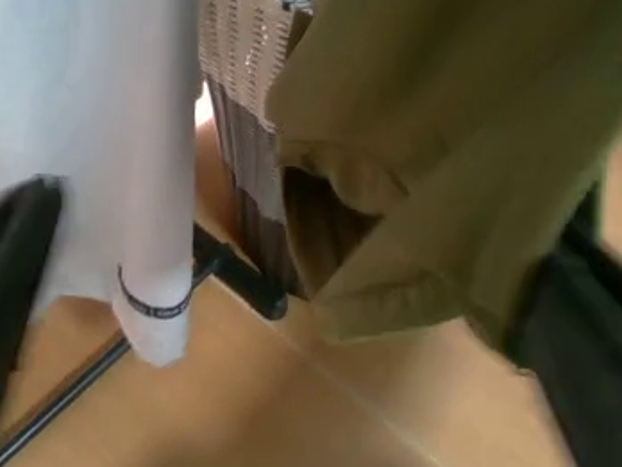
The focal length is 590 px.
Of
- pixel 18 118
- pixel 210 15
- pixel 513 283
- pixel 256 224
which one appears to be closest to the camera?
pixel 513 283

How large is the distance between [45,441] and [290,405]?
0.312m

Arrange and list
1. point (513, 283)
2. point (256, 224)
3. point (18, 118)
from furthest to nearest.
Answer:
1. point (256, 224)
2. point (18, 118)
3. point (513, 283)

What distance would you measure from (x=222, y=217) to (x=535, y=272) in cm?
69.7

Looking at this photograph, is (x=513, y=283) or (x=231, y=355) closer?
(x=513, y=283)

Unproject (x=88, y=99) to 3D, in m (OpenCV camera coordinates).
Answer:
(-0.147, -0.089, 0.364)

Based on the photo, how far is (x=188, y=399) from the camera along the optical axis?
29.43 inches

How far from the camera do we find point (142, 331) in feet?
1.638

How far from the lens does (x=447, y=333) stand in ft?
2.903

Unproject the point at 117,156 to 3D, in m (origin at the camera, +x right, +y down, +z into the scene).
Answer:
(-0.141, -0.056, 0.404)

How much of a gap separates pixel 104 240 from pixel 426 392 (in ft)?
1.705

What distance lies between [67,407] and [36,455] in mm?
65

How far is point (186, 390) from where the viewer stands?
2.470ft

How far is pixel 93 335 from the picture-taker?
29.81 inches

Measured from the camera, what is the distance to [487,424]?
0.816 m

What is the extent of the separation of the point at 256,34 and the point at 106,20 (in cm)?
22.9

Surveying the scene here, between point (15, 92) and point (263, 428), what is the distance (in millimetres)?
540

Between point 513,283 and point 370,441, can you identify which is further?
point 370,441

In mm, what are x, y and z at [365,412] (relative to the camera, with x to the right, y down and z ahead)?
(69, 235, 791)

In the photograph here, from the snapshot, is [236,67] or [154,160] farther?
[236,67]

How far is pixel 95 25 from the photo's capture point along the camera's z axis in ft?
1.057

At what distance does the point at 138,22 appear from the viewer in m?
0.322

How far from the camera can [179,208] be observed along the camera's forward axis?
16.64 inches
